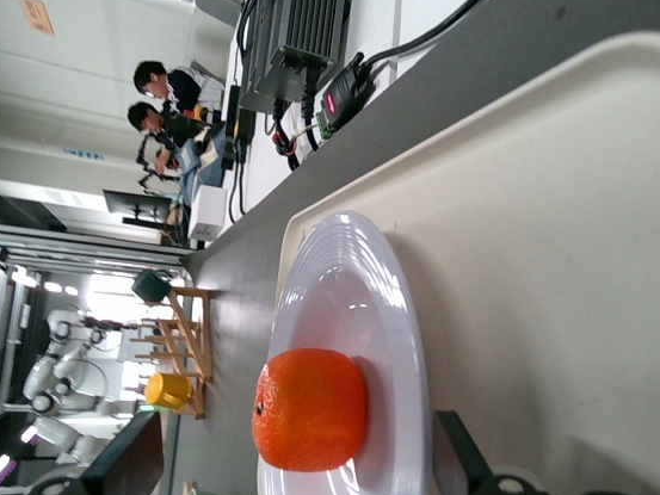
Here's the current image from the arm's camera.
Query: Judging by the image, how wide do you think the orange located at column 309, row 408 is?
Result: 6.3 centimetres
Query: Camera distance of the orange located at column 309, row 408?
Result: 24.1 centimetres
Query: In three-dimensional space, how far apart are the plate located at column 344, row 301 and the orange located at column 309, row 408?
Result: 8.3 centimetres
